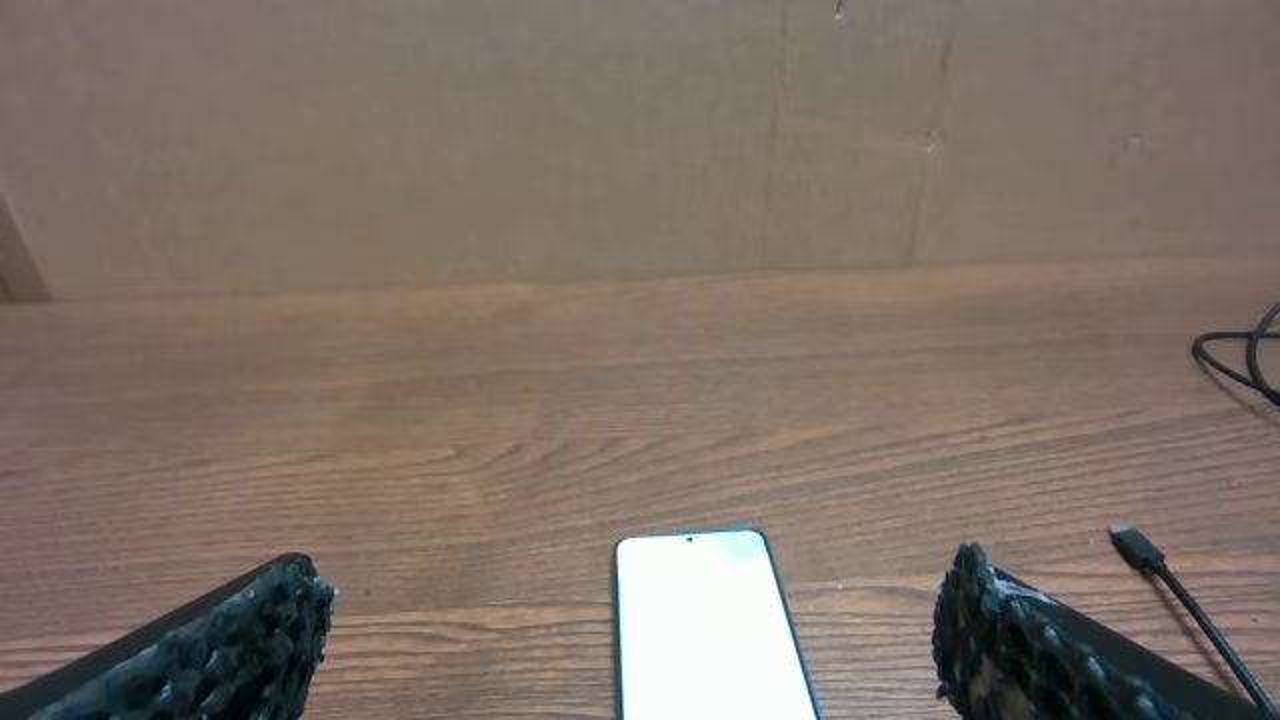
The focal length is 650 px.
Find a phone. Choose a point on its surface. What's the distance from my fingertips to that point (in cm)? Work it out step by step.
Where the fingertips would meet: pixel (635, 591), depth ≈ 9.5 cm
Phone: pixel (709, 649), depth ≈ 27.0 cm
Ahead = object depth - fingertip depth = 27.0 - 9.5 = 17.5 cm
Right of the fingertips ≈ 2.9 cm
Down from the fingertips ≈ 8.6 cm
Distance = √(ahead² + right² + down²) = √(17.5² + 2.9² + 8.6²) = 19.7 cm
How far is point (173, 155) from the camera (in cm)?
55.4
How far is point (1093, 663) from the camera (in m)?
0.066
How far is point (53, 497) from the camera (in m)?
0.371
